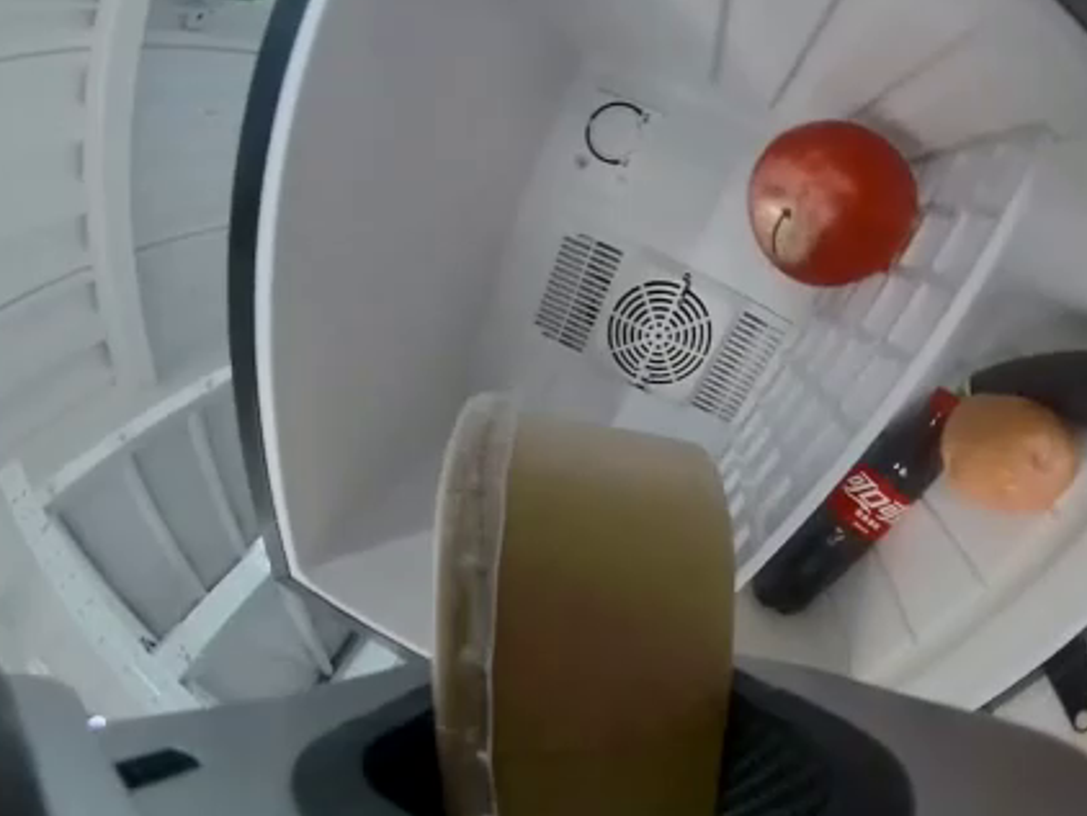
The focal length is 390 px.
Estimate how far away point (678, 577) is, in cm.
8.2
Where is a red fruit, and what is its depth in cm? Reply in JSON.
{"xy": [833, 191], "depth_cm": 12.7}
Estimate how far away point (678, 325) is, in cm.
28.0
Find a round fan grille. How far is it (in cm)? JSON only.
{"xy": [660, 333], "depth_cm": 28.5}
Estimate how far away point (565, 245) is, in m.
0.276
